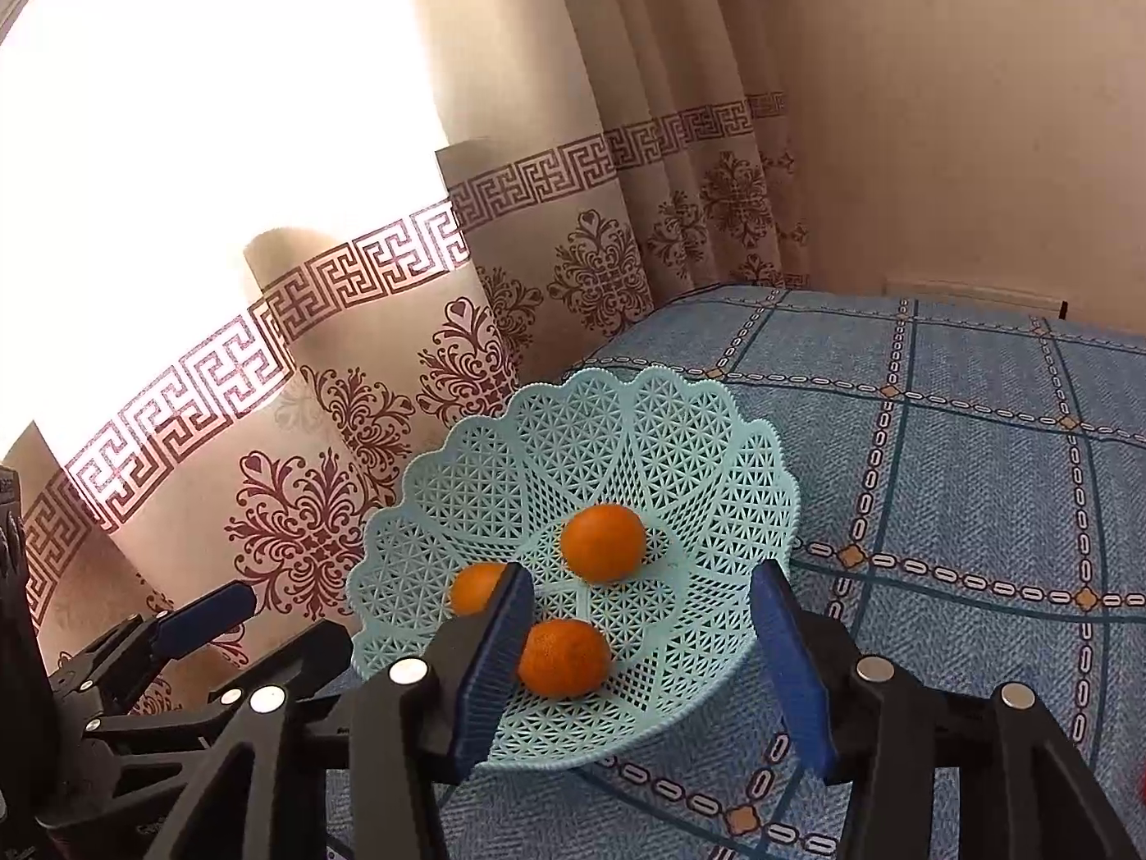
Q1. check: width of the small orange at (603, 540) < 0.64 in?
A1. no

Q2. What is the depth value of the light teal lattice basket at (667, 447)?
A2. Around 10.9 in.

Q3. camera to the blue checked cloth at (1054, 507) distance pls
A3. Maybe 7.8 in.

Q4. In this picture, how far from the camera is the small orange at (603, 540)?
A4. Depth: 9.0 in.

